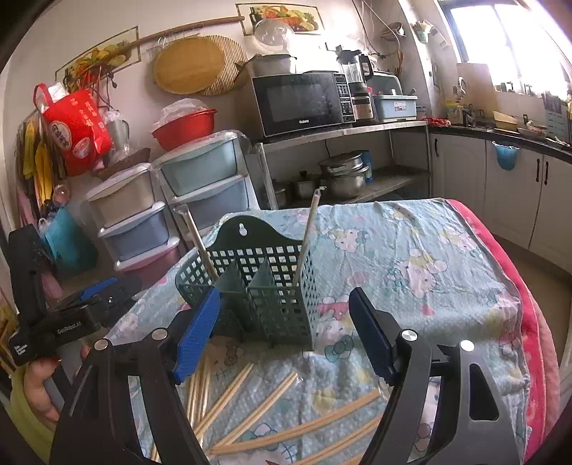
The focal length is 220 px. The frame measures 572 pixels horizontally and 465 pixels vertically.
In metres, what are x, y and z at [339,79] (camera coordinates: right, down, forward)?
(0.255, -0.721, 0.808)

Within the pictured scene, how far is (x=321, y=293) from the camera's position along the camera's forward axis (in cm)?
34.4

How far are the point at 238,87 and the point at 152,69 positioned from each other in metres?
0.499

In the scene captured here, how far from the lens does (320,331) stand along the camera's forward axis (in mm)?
275

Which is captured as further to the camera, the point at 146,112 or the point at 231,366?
the point at 146,112

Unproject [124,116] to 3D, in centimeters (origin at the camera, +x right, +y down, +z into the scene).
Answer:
(-81.0, -60.4, 76.8)

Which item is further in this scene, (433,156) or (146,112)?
(433,156)

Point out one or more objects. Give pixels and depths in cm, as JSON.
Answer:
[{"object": "microwave", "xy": [304, 102], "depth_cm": 78.8}, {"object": "pale blue cartoon-print cloth", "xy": [429, 258], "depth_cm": 33.7}]

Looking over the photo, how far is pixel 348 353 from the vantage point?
0.760 ft

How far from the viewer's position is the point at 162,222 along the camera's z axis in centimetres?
78.9

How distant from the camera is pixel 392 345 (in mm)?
67

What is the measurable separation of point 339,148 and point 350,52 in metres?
0.643

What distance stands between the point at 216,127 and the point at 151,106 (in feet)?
1.230

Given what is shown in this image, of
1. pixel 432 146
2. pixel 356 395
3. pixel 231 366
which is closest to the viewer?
pixel 356 395

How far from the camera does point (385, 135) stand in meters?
1.420

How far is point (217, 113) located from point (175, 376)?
46.11 inches

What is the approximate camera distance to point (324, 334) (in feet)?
0.873

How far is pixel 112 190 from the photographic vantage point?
2.046ft
